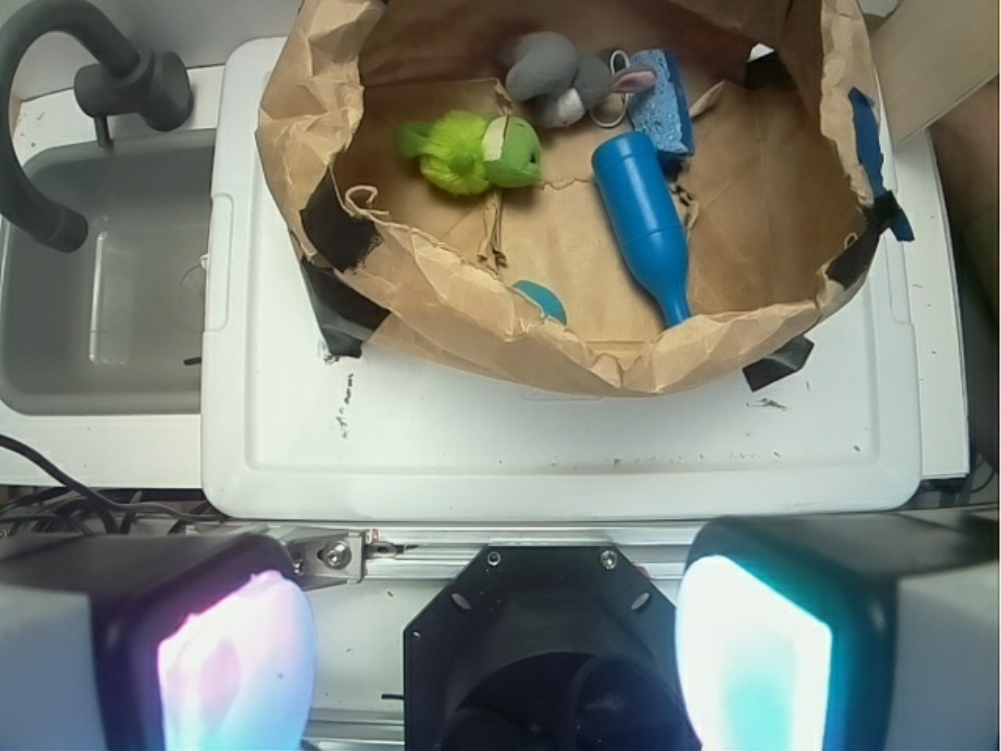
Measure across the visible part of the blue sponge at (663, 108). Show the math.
True size ≈ 3.1 cm
Opposite edges: (628, 117), (688, 102)
Apparent size = sqrt((688 - 628)^2 + (117 - 102)^2) = 62 px
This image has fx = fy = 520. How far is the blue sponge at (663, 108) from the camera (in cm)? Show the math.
Depth = focal length * true size / apparent size = 520 * 3.1 / 62 = 26.0 cm
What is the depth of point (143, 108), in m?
0.301
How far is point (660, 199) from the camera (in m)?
0.251
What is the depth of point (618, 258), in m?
0.279
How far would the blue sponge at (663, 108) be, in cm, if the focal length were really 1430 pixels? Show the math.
Depth = focal length * true size / apparent size = 1430 * 3.1 / 62 = 71.5 cm
